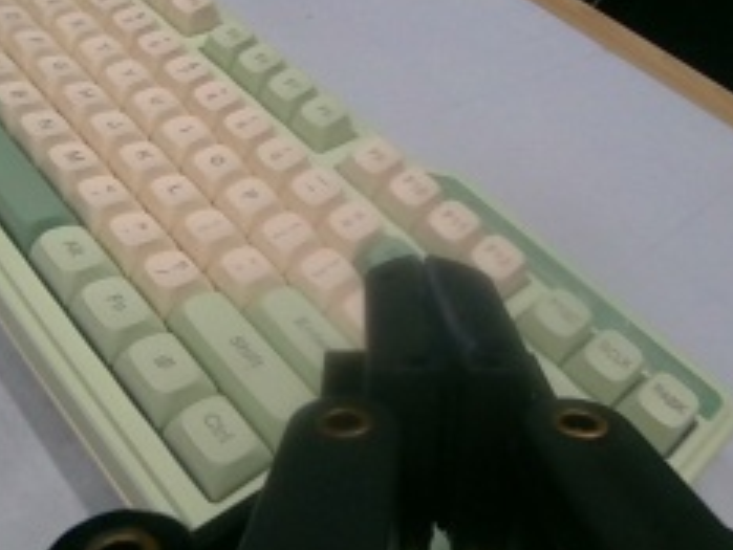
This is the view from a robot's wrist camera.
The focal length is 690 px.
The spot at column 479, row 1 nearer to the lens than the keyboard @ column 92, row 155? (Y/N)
N.

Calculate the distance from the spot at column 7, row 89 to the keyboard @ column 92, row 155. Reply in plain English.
The vector from the spot at column 7, row 89 to the keyboard @ column 92, row 155 has a length of 43 mm.

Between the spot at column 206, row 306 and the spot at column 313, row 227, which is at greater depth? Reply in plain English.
Of the spot at column 206, row 306 and the spot at column 313, row 227, the more remote from the camera is the spot at column 313, row 227.

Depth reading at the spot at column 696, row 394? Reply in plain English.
The distance from the camera to the spot at column 696, row 394 comes out to 202 mm.

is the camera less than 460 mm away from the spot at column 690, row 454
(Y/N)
Y.

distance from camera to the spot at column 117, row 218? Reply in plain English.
Seen from the camera, the spot at column 117, row 218 lies at a depth of 202 mm.

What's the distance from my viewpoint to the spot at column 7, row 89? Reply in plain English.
Along the camera's viewing axis, the spot at column 7, row 89 is 231 mm out.

